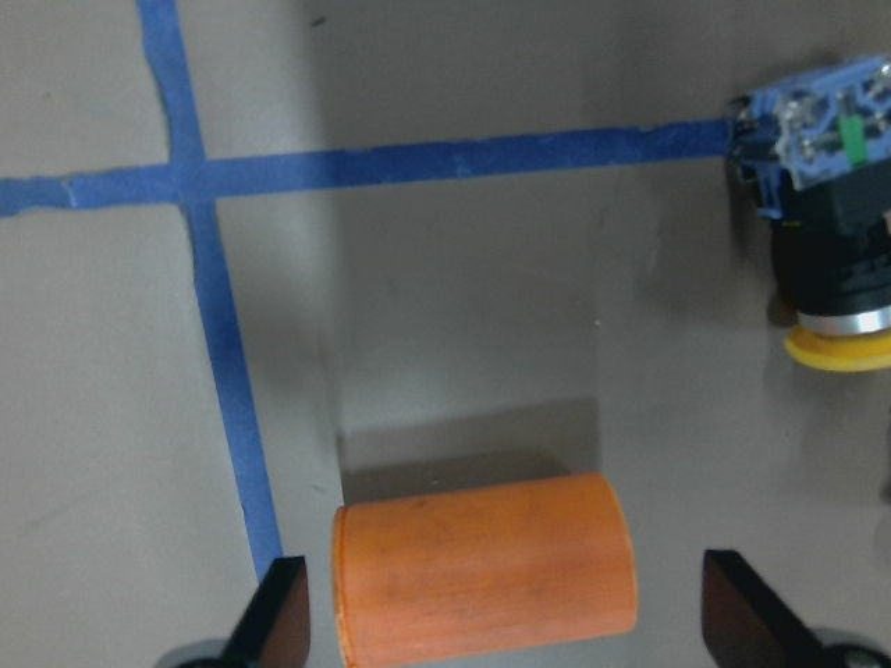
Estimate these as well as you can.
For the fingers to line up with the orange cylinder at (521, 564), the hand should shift 0.006 m to the right.
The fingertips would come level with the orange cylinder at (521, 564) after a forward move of 0.010 m.
